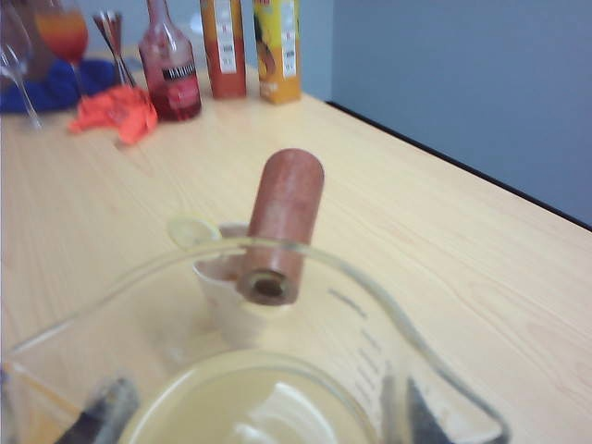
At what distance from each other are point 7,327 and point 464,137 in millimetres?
1769

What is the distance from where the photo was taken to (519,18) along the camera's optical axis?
142.8cm

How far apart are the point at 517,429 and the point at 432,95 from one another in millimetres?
1761

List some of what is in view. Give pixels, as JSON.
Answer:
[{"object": "juice", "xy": [240, 407]}, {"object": "measuring cup", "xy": [277, 369]}]

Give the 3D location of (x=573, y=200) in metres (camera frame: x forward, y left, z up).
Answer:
(1.495, -0.961, 0.072)

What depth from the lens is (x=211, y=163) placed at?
2.146ft

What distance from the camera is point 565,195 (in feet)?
4.96

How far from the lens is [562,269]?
18.01 inches

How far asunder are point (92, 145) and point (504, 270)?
0.65 metres

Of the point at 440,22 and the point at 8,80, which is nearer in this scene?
the point at 8,80

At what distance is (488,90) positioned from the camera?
1.62 m

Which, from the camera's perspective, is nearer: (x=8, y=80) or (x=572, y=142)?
(x=8, y=80)

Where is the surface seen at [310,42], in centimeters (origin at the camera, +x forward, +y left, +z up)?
(229.3, -4.9, 97.0)

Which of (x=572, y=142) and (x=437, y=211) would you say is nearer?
(x=437, y=211)

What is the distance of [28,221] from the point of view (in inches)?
21.24

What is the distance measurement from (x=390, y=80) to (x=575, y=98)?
0.89 m

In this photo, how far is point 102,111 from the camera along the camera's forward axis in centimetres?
76.6

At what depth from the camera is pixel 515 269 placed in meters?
0.46
